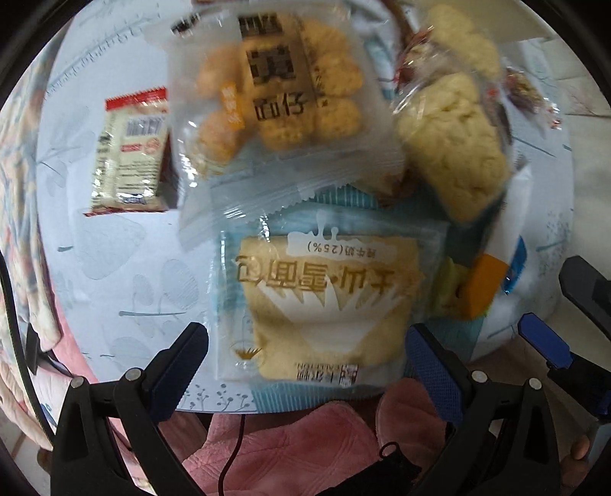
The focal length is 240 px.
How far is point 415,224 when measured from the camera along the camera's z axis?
5.96 inches

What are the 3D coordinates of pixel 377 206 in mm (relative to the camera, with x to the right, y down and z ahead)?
(48, -34, 146)

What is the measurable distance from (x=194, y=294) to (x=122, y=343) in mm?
100

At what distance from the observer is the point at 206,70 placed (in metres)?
0.07

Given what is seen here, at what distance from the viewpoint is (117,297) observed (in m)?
0.14

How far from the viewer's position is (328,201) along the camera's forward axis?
0.14m

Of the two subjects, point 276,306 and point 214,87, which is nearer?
point 214,87

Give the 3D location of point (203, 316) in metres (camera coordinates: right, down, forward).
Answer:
(-0.074, 0.043, 0.160)

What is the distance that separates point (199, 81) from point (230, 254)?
4.25 inches

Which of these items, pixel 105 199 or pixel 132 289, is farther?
pixel 132 289

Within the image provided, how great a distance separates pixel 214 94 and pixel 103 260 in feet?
0.50

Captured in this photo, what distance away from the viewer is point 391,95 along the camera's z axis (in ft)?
0.34

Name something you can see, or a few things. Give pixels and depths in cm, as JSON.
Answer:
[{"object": "pale-blue plastic-wrapped square bread packet", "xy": [328, 309], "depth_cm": 14.7}]

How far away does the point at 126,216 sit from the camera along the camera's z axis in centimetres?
13.1

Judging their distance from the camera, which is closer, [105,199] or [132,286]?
[105,199]

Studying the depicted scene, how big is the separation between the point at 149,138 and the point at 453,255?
0.797 feet

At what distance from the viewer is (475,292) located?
0.437 feet

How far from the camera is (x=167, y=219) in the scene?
13.8 centimetres
